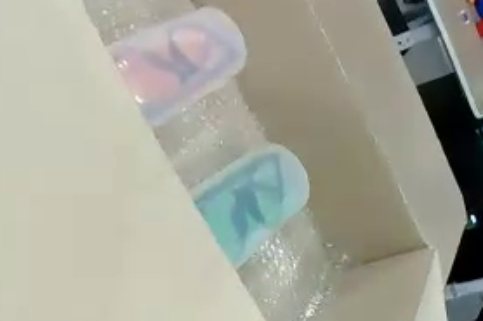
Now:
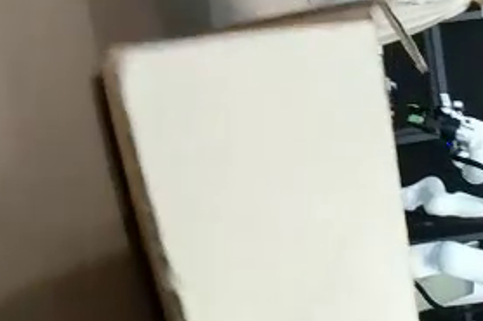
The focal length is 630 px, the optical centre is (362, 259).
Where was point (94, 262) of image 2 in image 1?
out of view
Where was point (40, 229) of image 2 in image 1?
out of view
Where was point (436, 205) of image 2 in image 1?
out of view
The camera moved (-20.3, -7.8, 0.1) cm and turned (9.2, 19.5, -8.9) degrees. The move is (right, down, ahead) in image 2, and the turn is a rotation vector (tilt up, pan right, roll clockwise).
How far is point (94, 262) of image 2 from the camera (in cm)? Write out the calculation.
Match in image 1: out of view, so can't triangulate
Depth by eye ≈ 19.3 cm
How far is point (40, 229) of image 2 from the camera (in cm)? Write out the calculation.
Match in image 1: out of view, so can't triangulate
Depth by eye ≈ 16.4 cm
